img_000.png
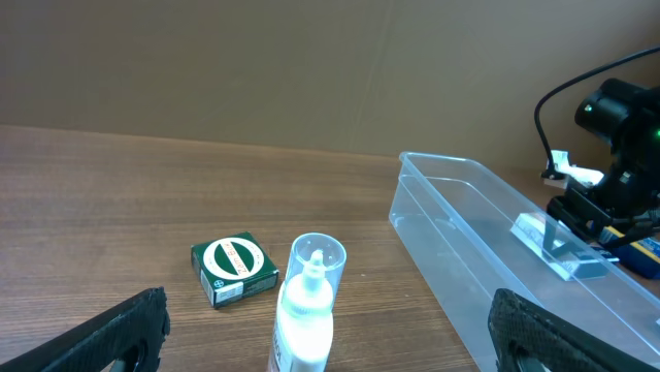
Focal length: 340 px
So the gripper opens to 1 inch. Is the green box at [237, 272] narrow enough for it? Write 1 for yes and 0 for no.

0

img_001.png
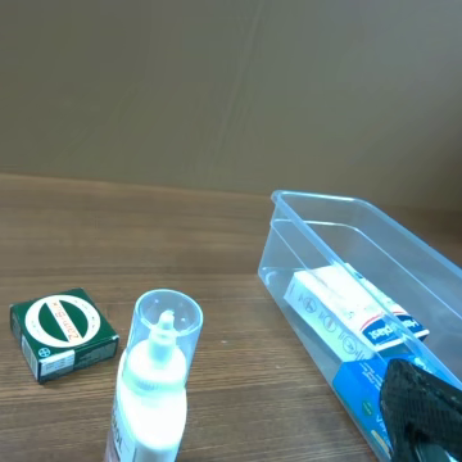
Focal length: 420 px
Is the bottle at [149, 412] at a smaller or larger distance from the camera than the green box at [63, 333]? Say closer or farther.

Closer.

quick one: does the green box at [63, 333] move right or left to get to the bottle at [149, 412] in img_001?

Right.

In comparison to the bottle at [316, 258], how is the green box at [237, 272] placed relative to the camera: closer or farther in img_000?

Farther.

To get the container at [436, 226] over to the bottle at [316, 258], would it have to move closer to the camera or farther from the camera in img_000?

Closer.

